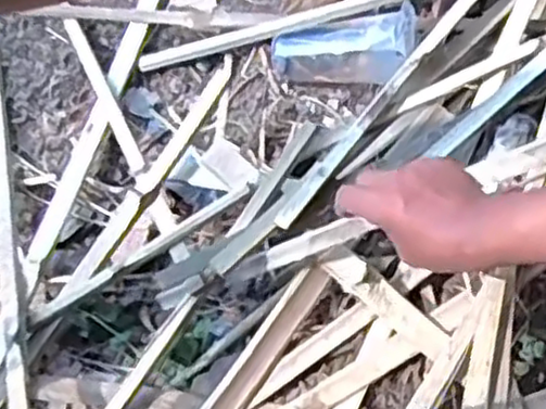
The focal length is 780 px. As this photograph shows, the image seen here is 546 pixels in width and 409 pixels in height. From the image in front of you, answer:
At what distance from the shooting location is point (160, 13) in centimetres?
90.8

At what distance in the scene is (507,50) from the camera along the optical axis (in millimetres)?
810

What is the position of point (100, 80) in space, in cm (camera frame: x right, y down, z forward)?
(-18.4, -13.4, 87.2)

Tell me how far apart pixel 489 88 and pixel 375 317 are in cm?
26.8

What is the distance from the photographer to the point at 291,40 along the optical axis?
34.26 inches

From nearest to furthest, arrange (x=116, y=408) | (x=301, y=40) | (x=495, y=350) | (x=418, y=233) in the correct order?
1. (x=418, y=233)
2. (x=495, y=350)
3. (x=116, y=408)
4. (x=301, y=40)

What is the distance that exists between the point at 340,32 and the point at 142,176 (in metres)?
0.262

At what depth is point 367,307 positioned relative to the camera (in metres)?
0.756

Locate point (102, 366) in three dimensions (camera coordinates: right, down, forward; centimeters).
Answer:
(-16.7, 16.1, 81.3)

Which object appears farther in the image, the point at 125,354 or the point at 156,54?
the point at 156,54

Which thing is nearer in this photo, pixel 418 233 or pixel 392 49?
pixel 418 233

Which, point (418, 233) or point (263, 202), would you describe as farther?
point (263, 202)

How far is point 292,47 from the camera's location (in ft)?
2.850

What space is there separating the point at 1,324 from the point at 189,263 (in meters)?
0.187

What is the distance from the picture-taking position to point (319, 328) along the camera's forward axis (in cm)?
76.4

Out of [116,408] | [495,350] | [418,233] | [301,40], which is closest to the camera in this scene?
[418,233]

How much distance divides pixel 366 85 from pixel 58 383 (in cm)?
44.2

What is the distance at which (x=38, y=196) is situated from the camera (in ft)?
2.897

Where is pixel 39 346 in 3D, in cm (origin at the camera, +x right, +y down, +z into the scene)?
(-22.9, 14.1, 81.9)

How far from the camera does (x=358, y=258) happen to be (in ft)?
2.427

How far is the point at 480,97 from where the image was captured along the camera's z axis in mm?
801

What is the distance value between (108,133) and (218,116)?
11.9 centimetres

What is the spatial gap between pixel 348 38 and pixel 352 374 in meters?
0.358
